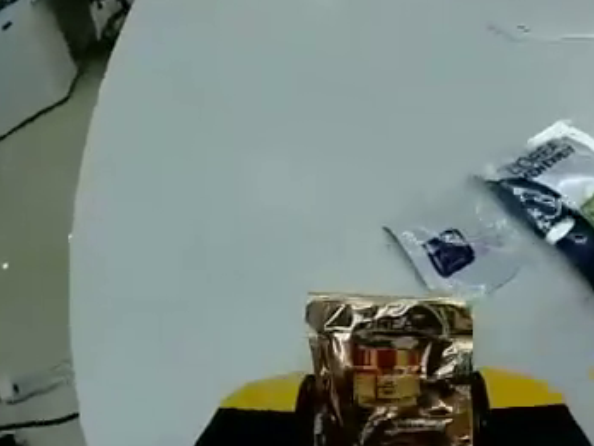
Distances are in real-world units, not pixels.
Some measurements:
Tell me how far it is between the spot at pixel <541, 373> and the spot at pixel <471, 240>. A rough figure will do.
8 cm or so.
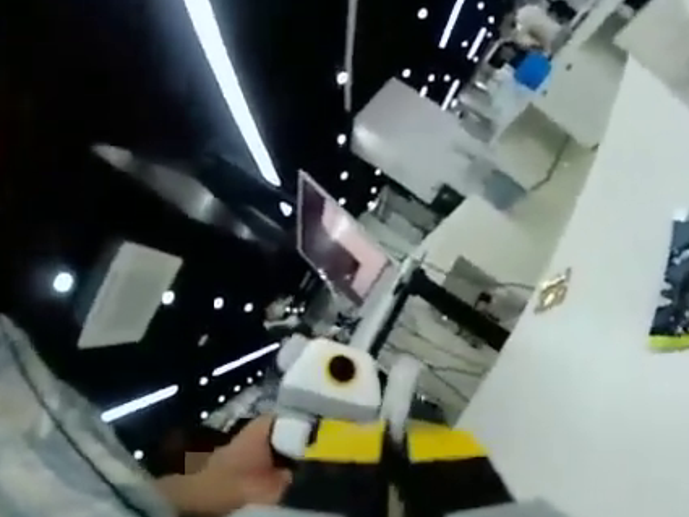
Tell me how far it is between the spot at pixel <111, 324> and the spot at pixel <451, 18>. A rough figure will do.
603 cm or so.
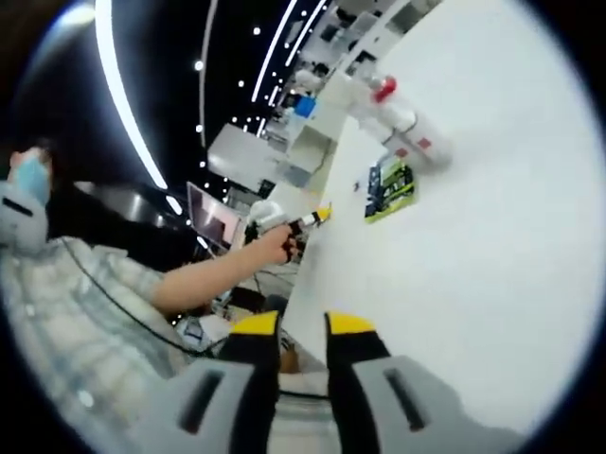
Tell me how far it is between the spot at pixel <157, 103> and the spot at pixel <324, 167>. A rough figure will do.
305 cm or so.
